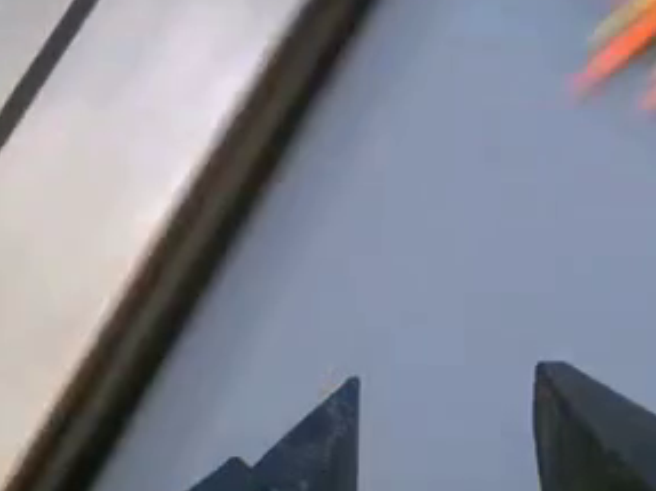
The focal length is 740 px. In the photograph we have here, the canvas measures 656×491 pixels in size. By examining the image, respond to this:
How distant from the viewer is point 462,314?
23.7 centimetres

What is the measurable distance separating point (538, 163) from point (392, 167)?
0.168 ft

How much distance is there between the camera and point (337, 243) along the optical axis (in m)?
0.261

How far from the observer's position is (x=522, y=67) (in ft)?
0.871

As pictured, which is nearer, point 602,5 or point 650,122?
point 650,122

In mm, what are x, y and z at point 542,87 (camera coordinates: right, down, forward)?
(76, -55, 259)

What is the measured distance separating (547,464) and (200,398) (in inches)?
7.11

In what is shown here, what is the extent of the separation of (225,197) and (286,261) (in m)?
0.032

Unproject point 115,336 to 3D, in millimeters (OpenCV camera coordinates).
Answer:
(-73, 32, 258)

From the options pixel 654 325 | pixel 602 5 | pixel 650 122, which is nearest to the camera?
pixel 654 325

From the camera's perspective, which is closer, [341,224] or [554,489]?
[554,489]

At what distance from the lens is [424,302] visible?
24.3 centimetres

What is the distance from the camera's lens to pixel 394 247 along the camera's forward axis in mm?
254

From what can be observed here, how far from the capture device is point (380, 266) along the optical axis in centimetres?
25.3

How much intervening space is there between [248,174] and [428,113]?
0.229 feet

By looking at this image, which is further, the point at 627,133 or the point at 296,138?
the point at 296,138

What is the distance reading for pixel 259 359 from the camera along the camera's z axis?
254 millimetres

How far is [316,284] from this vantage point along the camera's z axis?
258mm

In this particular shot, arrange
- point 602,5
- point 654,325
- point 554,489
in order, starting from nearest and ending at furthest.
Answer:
point 554,489 < point 654,325 < point 602,5

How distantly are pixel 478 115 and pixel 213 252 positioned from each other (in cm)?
10.8

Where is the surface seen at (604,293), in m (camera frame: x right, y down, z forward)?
(0.086, 0.015, 0.225)

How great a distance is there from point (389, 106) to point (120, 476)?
16.3 centimetres

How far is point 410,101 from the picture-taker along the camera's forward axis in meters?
0.275
